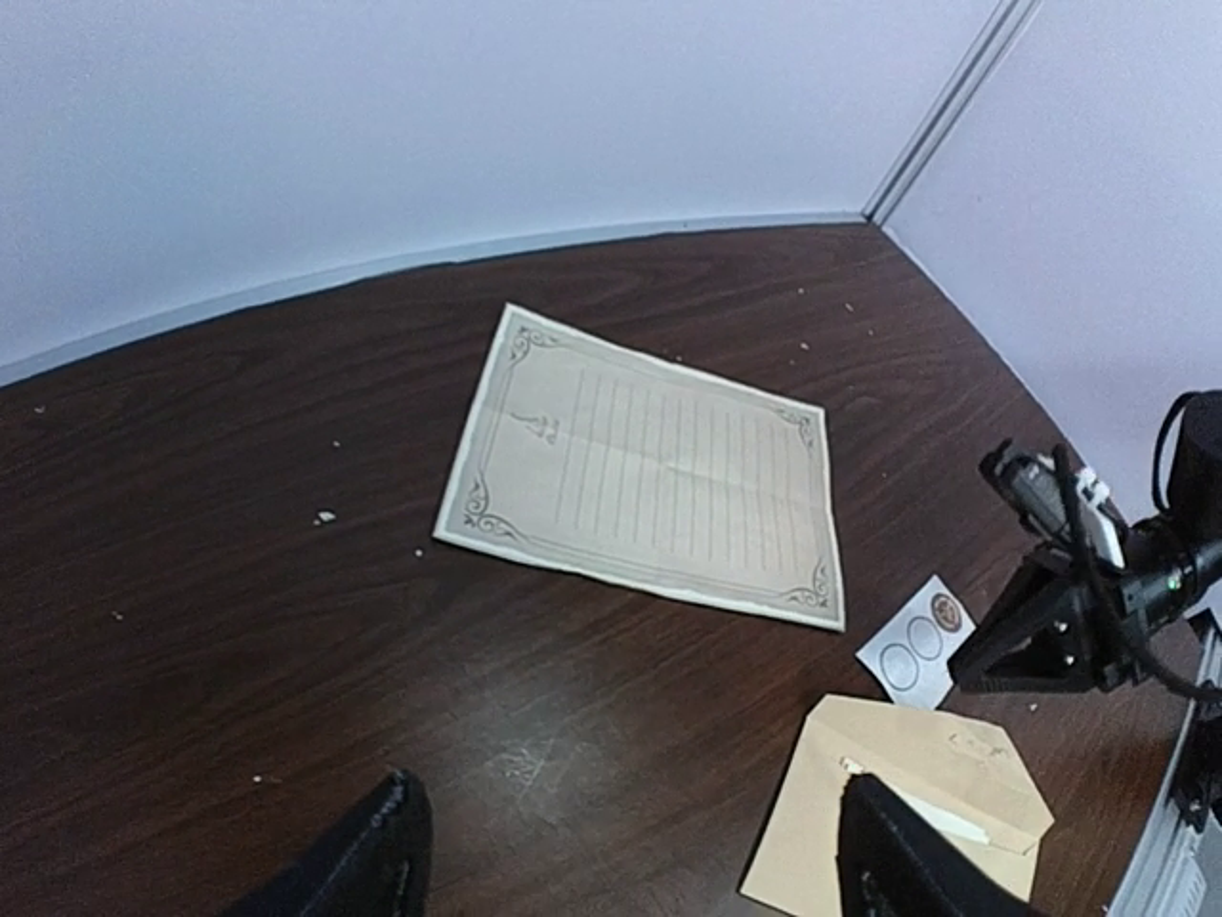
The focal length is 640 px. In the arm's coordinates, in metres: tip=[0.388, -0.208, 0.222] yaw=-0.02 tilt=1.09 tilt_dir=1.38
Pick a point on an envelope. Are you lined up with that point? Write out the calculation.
Envelope: at (951, 765)
Where the gripper would land if lowered straight down: (492, 859)
Offset right in the image ≈ 0.267 m
Offset up in the image ≈ 0.047 m
Image right, in the arm's axes = (cos(yaw), sin(yaw)) = (cos(-0.02), sin(-0.02)) = (1.000, -0.020)
Image up, in the arm's axes = (-sin(yaw), cos(yaw)) = (0.020, 1.000)
Move = offset right * image right + offset up * image up = 0.267 * (1.000, -0.020) + 0.047 * (0.020, 1.000) = (0.268, 0.042) m
Target = tip + move = (0.388, -0.208) + (0.268, 0.042) = (0.656, -0.166) m
Length of the move = sqrt(0.268^2 + 0.042^2) = 0.271 m
Lined up (within 0.02 m)? 0.271 >= 0.02, so no
